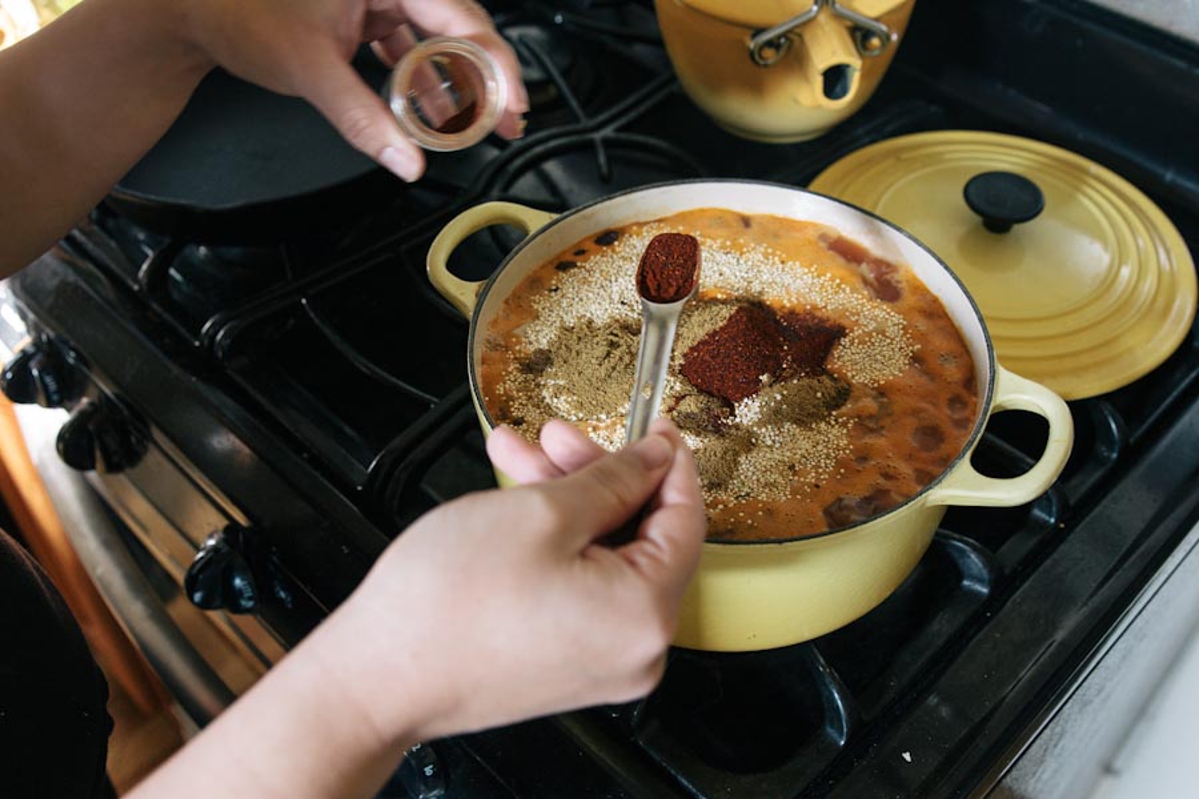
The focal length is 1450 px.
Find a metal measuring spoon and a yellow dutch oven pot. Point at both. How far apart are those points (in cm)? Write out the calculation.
Metal measuring spoon: pixel (660, 321), depth ≈ 62.2 cm
Yellow dutch oven pot: pixel (801, 563), depth ≈ 60.6 cm
Gap across the image ≈ 11.8 cm
Depth gap = 62.2 − 60.6 = 1.6 cm
Total distance = √(gap across the image² + depth gap²) = √(11.8² + 1.6²) = 11.9 cm
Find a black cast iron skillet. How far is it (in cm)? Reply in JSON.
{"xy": [249, 165], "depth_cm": 86.7}
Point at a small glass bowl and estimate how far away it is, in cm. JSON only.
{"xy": [446, 93], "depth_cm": 76.4}
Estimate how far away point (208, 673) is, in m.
0.877
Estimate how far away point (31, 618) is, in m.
0.718
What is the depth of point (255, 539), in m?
0.742
